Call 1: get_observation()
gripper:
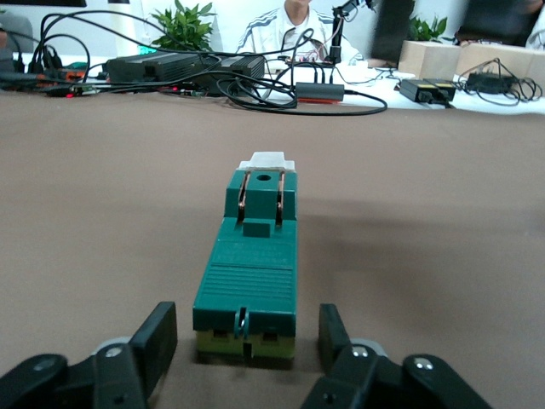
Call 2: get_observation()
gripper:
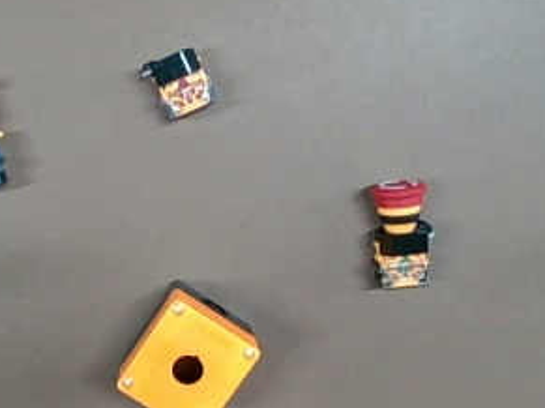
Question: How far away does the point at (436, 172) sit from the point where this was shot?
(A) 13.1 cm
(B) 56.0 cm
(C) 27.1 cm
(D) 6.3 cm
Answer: B

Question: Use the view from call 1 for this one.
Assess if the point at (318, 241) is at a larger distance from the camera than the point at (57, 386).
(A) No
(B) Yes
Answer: B

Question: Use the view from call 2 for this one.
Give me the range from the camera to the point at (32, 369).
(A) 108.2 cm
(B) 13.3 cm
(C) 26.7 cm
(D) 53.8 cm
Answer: D

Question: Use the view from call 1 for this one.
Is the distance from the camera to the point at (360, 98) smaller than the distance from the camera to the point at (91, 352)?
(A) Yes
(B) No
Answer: B

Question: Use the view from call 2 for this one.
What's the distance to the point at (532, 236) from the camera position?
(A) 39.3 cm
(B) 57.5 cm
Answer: B

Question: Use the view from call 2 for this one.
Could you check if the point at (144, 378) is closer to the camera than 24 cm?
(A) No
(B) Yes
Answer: A

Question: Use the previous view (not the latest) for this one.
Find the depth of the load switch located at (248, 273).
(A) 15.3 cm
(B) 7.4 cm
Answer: A

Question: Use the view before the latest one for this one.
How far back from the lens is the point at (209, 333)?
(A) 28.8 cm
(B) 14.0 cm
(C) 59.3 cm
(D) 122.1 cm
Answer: B

